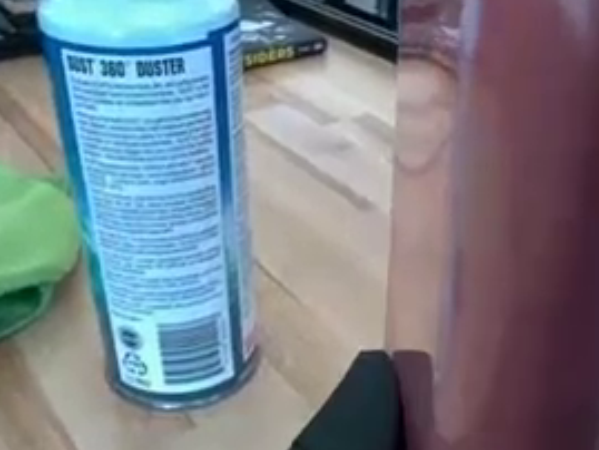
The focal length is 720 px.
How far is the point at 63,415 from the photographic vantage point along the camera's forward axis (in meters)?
0.305

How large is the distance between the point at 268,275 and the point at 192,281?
11.6 centimetres

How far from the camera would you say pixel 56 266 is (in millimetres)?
362

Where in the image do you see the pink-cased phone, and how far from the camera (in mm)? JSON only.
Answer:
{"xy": [542, 197], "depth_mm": 48}

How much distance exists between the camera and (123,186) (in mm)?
255

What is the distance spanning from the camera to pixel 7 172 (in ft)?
1.384

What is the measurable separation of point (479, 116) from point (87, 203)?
0.762 feet

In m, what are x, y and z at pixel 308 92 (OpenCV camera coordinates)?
(0.009, -0.113, 0.631)

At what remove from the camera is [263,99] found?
61.5 centimetres

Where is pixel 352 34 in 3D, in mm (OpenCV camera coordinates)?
(56, -193, 749)

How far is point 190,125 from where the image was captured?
246 millimetres

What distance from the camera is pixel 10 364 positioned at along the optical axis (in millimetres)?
332

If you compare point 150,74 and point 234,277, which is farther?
point 234,277

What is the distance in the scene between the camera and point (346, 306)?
1.204 feet

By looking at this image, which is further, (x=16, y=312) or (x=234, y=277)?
(x=16, y=312)

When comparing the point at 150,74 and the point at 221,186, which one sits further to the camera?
the point at 221,186

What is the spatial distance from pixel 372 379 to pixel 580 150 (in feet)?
0.170

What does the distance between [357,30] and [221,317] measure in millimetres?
514
